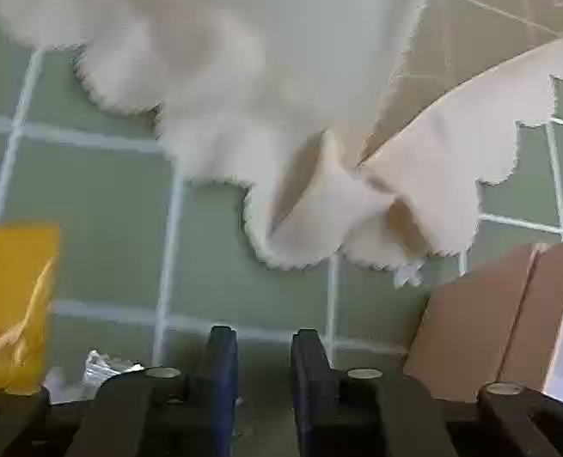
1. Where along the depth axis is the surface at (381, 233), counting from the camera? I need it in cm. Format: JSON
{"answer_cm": 19.5}
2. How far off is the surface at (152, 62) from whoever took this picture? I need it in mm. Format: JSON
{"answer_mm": 187}
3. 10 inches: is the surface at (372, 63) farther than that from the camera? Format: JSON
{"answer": false}
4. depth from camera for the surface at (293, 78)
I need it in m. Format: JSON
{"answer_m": 0.187}
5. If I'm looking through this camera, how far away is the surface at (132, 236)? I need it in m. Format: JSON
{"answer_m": 0.175}
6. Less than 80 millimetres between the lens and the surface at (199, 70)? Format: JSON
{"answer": false}
